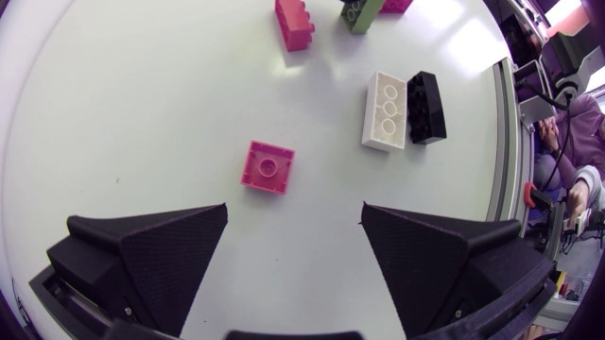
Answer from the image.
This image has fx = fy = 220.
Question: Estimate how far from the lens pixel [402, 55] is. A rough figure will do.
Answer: 20 centimeters or so.

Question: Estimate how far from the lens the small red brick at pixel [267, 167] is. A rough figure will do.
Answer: 15 centimeters or so.

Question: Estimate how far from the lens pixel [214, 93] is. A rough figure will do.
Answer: 17 centimeters or so.

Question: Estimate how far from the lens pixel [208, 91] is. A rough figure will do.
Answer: 17 centimeters or so.

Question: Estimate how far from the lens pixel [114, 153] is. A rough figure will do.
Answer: 16 centimeters or so.

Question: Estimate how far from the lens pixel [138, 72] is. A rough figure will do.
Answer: 17 centimeters or so.

